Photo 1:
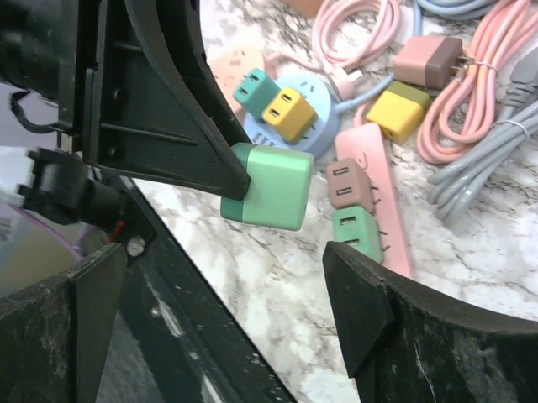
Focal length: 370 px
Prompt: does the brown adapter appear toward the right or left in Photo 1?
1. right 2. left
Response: 1

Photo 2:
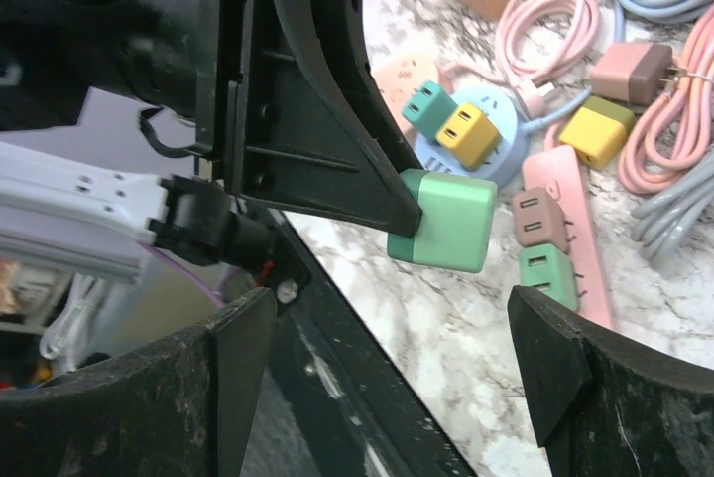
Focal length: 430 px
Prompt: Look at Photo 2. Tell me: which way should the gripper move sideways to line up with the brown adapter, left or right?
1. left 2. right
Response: 2

